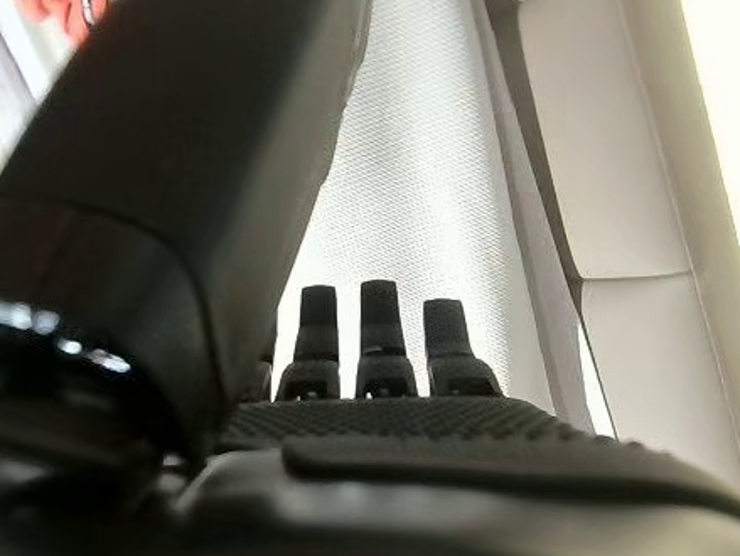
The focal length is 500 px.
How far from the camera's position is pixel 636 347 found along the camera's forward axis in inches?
19.10

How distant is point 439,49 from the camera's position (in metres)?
0.369

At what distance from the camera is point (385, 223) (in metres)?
0.402

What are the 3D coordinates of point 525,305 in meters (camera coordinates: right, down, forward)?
(0.125, 0.022, 0.435)

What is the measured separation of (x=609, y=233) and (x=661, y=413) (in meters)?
0.186

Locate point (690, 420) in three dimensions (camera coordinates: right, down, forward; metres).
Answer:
(0.286, 0.128, 0.502)

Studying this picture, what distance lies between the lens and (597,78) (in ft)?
1.271

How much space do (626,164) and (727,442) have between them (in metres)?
0.279

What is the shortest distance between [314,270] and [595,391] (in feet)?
0.961

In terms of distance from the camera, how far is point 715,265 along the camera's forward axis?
0.445m

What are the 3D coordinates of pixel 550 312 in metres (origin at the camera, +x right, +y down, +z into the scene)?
(0.152, 0.029, 0.458)

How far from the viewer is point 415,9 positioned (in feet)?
1.188

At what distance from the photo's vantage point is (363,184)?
39.3 centimetres

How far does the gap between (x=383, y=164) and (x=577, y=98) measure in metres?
0.150

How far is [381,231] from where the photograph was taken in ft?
1.329

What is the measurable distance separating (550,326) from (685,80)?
0.674ft

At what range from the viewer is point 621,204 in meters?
0.427

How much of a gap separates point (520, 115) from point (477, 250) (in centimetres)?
10.6
